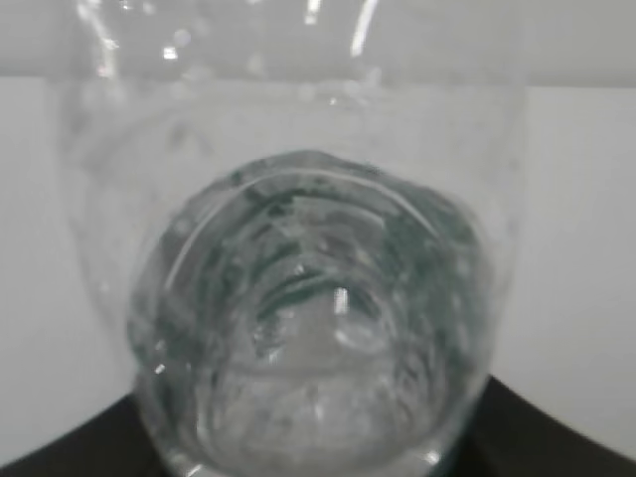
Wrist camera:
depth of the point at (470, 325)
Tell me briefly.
17.8 centimetres or so.
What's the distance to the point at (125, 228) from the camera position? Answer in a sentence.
I'd say 24.1 centimetres.
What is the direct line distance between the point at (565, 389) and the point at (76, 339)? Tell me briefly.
Close to 17.2 centimetres.
